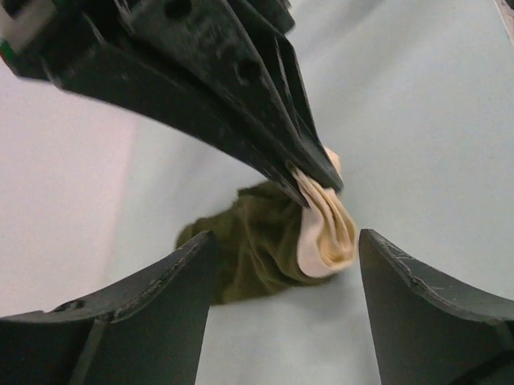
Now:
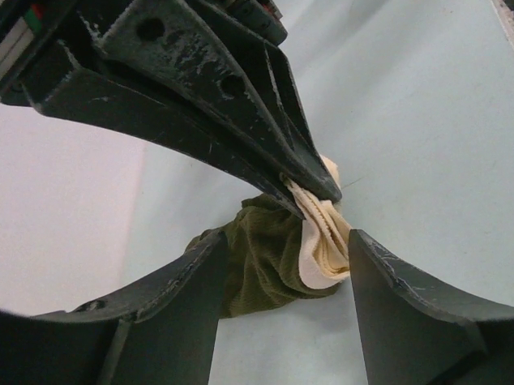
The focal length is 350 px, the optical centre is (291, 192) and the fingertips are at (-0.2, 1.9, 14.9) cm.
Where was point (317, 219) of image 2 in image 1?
[322, 207]
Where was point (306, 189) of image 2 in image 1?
[311, 177]
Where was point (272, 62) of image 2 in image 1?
[281, 51]
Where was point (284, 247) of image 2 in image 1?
[282, 235]
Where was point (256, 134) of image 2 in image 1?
[267, 120]
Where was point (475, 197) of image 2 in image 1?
[471, 189]
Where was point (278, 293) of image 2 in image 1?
[274, 280]
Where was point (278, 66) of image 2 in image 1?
[286, 55]
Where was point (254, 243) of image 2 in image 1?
[251, 231]
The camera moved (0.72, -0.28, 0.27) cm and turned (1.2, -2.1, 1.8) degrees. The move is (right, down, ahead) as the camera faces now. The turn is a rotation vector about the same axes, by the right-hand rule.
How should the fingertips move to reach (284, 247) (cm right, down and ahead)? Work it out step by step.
In image 1: (282, 235)
Lens distortion: small, but the shift is too small to rely on once the turn is undone
Estimated depth ≈ 20.7 cm
Right of the camera = (x − centre x) × depth / focal length = (284 − 291) × 20.7 / 350 = -0.4 cm
Down from the camera = (y − centre y) × depth / focal length = (247 − 192) × 20.7 / 350 = 3.3 cm
From the fingertips = (right, down, depth) − fingertips = (-0.4, 3.3, 20.7) − (-0.2, 1.9, 14.9) = (-0.2, 1.4, 5.8) cm
If I closed now, would that point be between the fingertips? no
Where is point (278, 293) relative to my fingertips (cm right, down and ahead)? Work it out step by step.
In image 1: (274, 280)
Lens distortion: small
Without the rotation = (274, 280) rotated by (-1.2, 2.1, -1.8) degrees = (290, 288)
Parallax in x = 290 − 278 = 12 px
Pixels from centre = 290 − 291 = -1 px
Depth = (focal length × move right − pixels from centre × move ahead) / parallax = (350 × 0.72 − (-1) × 0.27) / 12 = (252 − (-0.27)) / 12 = 252.27 / 12 = 21.0 cm
Right of the camera = (x − centre x) × depth / focal length = (278 − 291) × 21.0 / 350 = -0.8 cm
Down from the camera = (y − centre y) × depth / focal length = (293 − 192) × 21.0 / 350 = 6.1 cm
From the fingertips = (right, down, depth) − fingertips = (-0.8, 6.1, 21.0) − (-0.2, 1.9, 14.9) = (-0.6, 4.2, 6.1) cm
If I closed now, would that point be between the fingertips? no
